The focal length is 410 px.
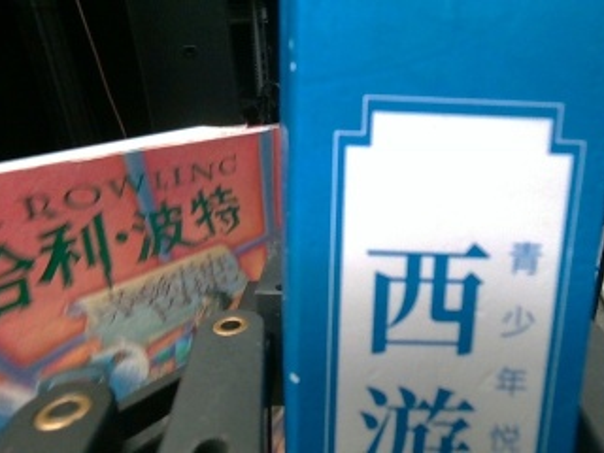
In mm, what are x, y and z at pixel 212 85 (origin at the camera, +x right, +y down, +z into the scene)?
(-293, -465, 1383)

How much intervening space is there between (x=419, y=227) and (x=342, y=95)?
19 mm

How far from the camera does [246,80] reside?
185.2 cm

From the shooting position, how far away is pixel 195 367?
0.070m

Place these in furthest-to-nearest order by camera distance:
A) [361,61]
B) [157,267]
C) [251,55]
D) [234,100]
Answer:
[251,55]
[234,100]
[157,267]
[361,61]

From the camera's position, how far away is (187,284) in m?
0.203

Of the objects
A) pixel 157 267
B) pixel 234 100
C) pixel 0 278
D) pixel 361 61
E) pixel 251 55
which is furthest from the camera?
pixel 251 55

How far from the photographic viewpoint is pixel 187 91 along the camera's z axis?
1372 millimetres

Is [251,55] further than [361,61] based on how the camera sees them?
Yes

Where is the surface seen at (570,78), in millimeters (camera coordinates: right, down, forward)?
(31, -17, 45)

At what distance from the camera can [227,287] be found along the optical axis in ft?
0.708

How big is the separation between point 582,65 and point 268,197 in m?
0.175

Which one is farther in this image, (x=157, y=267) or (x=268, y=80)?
(x=268, y=80)

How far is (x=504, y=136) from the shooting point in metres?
0.047

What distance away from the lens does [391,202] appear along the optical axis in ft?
0.166

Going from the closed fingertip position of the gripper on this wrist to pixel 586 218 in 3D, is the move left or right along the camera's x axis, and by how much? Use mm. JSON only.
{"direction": "right", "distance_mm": 17}

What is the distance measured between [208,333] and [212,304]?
0.457ft

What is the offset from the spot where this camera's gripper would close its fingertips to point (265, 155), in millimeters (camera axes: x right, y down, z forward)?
(-36, -41, 92)

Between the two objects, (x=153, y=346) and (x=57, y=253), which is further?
(x=153, y=346)

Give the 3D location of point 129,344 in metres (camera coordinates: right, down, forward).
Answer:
(-0.077, 0.053, 0.191)

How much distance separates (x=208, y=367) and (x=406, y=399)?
3.3 cm

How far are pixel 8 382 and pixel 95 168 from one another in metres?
0.085

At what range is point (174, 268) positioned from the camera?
196 millimetres

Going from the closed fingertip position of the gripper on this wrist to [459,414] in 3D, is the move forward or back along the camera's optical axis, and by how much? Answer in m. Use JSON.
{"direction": "back", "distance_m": 0.056}

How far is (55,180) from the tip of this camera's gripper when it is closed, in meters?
0.122

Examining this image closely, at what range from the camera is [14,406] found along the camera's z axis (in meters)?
0.163

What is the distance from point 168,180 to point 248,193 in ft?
0.127
